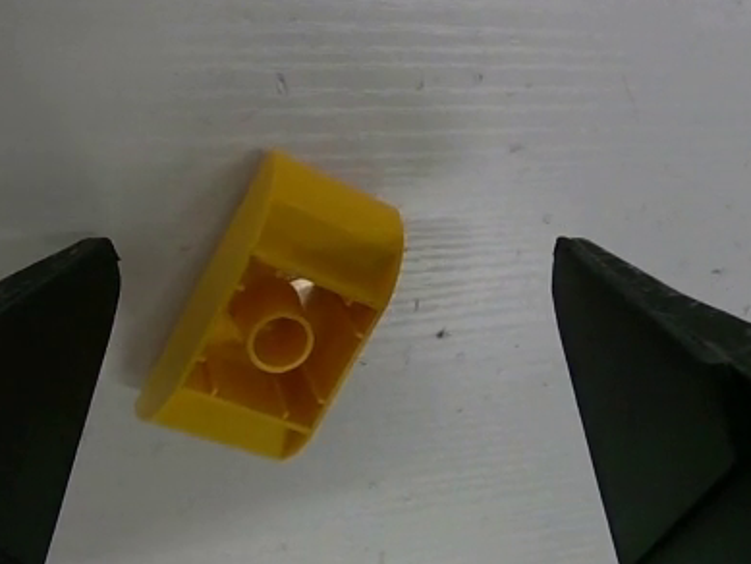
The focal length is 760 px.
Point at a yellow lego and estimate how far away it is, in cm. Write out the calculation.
Pixel: (296, 288)
Endpoints: (216, 439), (348, 186)
Size in the image = sqrt((348 - 216)^2 + (439 - 186)^2) = 285 px
Actual size ≈ 5.8 cm
Depth = focal length * actual size / size in the image = 760 * 5.8 / 285 = 15.5 cm
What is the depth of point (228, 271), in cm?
14.5
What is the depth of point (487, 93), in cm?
16.9
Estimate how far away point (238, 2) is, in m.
0.148
